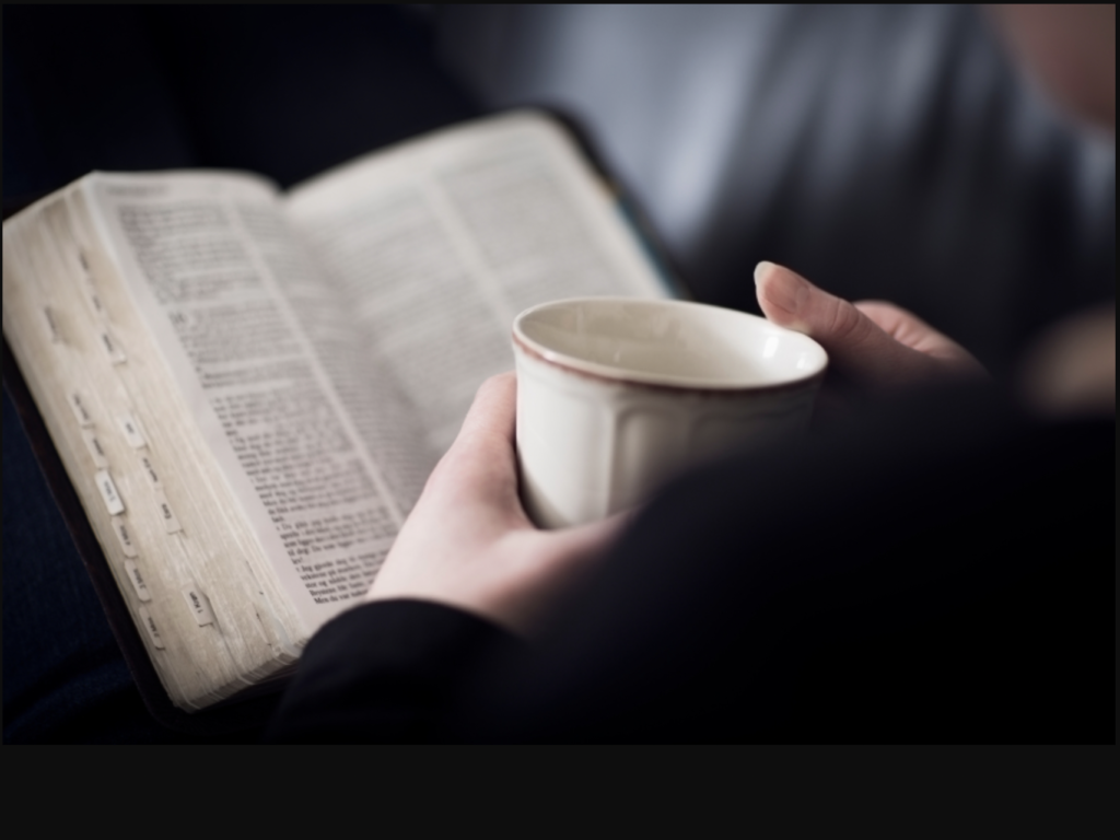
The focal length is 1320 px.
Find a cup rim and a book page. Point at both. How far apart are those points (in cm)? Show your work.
Cup rim: at (660, 378), depth ≈ 34.8 cm
Book page: at (251, 377), depth ≈ 55.0 cm
Offset in the image plane ≈ 15.5 cm
Depth offset = 55.0 - 34.8 = 20.2 cm
Distance = sqrt(offset in the image plane^2 + depth offset^2) = sqrt(15.5^2 + 20.2^2) = 25.5 cm
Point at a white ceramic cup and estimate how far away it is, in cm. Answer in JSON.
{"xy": [645, 397], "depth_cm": 35.0}
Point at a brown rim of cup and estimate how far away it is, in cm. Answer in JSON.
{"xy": [674, 387], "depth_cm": 34.6}
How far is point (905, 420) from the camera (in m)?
0.346
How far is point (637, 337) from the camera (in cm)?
41.5
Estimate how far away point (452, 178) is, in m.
0.699
